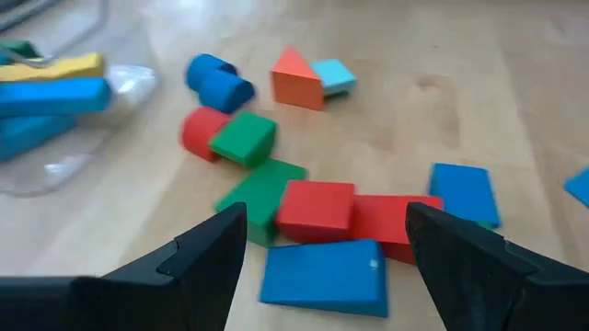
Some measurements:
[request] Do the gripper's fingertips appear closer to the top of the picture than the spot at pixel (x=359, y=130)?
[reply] No.
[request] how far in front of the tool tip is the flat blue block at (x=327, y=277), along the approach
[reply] About 16 millimeters.
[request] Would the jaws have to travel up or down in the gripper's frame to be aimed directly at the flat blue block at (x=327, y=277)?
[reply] Down.
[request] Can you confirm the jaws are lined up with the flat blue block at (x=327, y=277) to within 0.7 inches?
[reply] No.
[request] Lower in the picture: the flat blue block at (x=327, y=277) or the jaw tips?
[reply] The flat blue block at (x=327, y=277).
